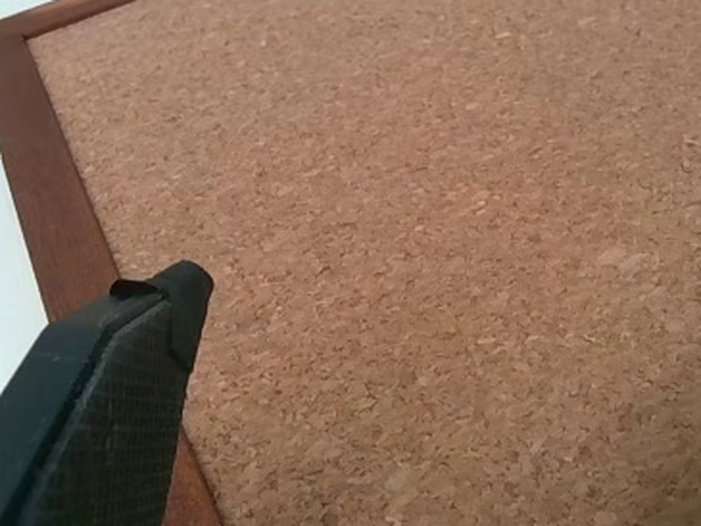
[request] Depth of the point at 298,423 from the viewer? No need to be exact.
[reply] Approximately 0.14 metres
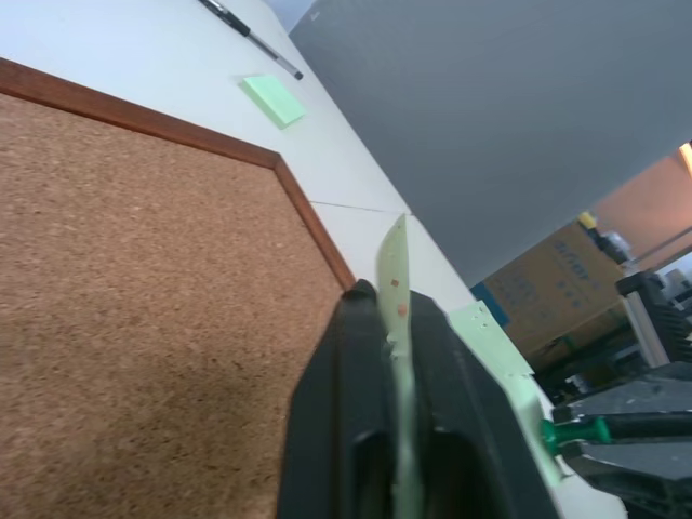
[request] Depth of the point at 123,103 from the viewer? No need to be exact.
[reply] Approximately 0.20 metres
